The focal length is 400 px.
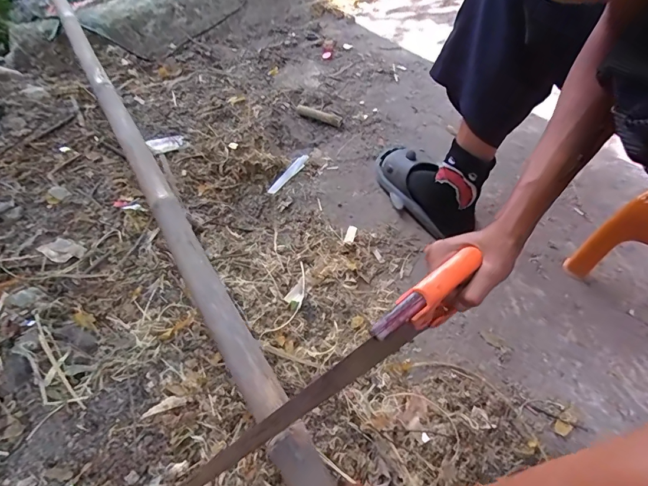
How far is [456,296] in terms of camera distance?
1.430 ft

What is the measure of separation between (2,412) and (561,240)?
38.25 inches

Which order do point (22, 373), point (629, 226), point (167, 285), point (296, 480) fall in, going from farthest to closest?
point (167, 285)
point (629, 226)
point (22, 373)
point (296, 480)

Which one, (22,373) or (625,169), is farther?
(625,169)

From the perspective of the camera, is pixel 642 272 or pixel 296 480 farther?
pixel 642 272

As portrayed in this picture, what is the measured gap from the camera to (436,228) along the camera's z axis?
31.78 inches

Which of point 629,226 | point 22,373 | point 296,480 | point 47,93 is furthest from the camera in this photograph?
point 47,93

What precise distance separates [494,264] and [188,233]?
46.4 centimetres

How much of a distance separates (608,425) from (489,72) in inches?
22.31

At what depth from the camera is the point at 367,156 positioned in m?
1.005

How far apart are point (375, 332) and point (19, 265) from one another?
2.096 feet

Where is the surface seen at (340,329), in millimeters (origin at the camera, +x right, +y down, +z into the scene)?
(29, 151, 695)

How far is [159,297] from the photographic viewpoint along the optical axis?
678 mm

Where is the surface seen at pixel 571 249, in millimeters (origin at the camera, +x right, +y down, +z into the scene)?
(486, 13, 783)

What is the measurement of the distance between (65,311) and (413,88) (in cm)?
104.3

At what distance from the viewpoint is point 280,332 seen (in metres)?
0.660

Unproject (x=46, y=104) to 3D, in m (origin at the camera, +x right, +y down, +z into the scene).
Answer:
(-0.759, -0.380, 1.088)

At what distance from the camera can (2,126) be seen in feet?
3.181

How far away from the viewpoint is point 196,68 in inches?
52.20

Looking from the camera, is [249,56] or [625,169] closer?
[625,169]

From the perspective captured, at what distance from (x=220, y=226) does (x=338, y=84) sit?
0.666m

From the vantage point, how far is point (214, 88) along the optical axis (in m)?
1.248

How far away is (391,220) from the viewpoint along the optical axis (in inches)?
34.23
